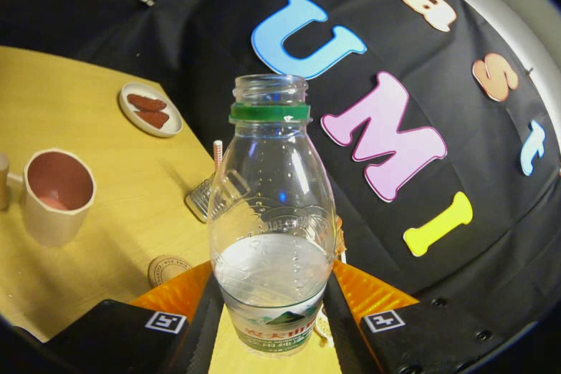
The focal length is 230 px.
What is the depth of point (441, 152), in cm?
61.1
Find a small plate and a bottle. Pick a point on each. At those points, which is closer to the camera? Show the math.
Small plate: at (150, 109), depth ≈ 55.3 cm
Bottle: at (273, 212), depth ≈ 9.2 cm
Depths: 9.2 < 55.3
Answer: bottle
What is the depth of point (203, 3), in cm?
68.9
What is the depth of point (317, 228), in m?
0.10
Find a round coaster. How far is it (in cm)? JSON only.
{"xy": [168, 269], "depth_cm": 26.6}
